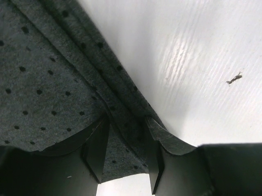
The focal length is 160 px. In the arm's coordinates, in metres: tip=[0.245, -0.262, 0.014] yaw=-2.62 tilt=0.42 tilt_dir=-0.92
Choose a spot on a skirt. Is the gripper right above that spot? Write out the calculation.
Skirt: pixel (49, 73)
Spot straight below the gripper: (125, 117)
Error right in the image ~ -0.059 m
Error up in the image ~ 0.044 m
Image right, in the arm's axes = (cos(yaw), sin(yaw)) = (cos(-2.62), sin(-2.62)) = (-0.867, -0.498)
Image up, in the arm's axes = (-sin(yaw), cos(yaw)) = (0.498, -0.867)
Move = error right * image right + error up * image up = -0.059 * (-0.867, -0.498) + 0.044 * (0.498, -0.867) = (0.073, -0.009) m
New position = tip + move = (0.245, -0.262) + (0.073, -0.009) = (0.318, -0.271) m
Length of the move = sqrt(0.073**2 + (-0.009)**2) = 0.074 m
Lined up (within 0.02 m)? 0.074 >= 0.02, so no
